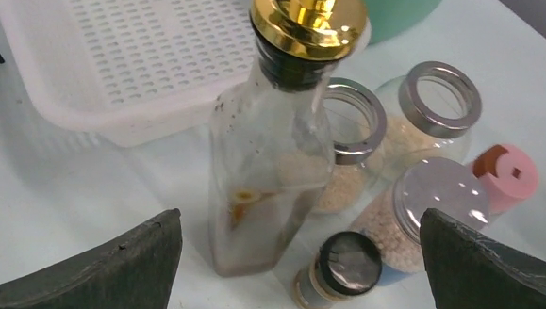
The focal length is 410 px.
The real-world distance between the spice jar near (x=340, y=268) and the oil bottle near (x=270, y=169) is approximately 0.105 metres.
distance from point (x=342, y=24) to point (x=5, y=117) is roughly 0.359 metres
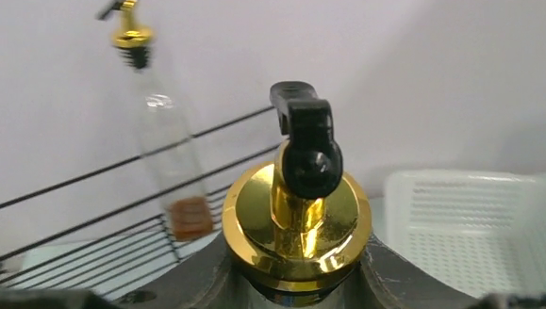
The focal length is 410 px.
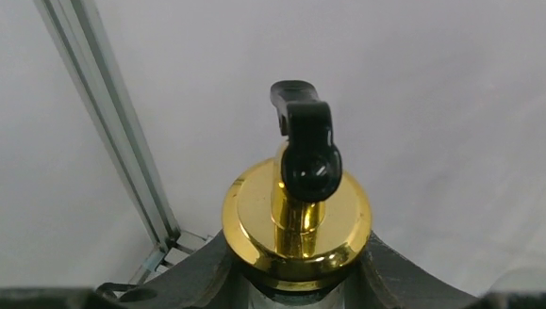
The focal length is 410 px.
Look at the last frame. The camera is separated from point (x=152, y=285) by 0.083 metres.
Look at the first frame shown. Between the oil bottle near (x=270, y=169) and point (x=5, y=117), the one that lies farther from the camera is point (x=5, y=117).
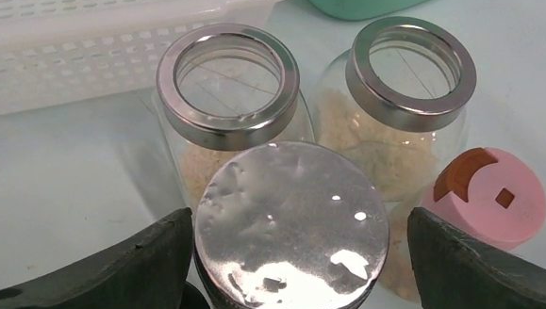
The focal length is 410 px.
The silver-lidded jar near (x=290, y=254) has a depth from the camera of 0.110 metres.
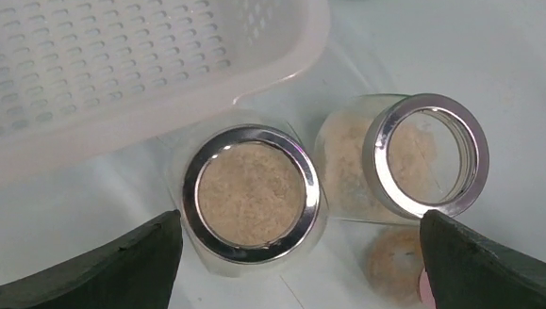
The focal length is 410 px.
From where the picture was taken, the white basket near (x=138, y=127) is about 0.197 metres away.
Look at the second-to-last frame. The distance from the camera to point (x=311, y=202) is 0.119 metres.
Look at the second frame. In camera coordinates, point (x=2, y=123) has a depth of 0.557 metres.
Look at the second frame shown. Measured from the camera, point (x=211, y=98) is 0.571 metres away.
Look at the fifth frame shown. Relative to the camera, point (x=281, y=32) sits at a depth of 0.229 metres.
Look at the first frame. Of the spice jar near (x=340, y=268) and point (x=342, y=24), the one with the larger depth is the spice jar near (x=340, y=268).
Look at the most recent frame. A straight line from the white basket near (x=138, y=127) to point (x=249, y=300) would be 0.160 metres long.
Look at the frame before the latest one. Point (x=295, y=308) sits 0.104 metres from the camera.
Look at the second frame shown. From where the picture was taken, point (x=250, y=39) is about 0.524 metres away.
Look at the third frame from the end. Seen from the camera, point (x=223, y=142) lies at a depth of 0.402 metres.
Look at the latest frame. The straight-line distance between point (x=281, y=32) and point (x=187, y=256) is 0.168 metres.
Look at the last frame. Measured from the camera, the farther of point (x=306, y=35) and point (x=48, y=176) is point (x=48, y=176).
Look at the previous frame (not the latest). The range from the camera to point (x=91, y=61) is 0.252 metres.
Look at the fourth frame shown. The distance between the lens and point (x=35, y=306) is 0.068 metres.
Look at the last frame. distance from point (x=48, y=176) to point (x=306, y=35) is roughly 0.203 metres
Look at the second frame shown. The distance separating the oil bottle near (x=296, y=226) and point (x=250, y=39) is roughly 0.457 metres.
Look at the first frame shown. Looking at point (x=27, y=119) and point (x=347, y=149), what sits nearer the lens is point (x=347, y=149).
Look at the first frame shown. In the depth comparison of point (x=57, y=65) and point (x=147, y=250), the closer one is point (x=147, y=250).
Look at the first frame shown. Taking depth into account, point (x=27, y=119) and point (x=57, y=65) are 0.081 metres apart.
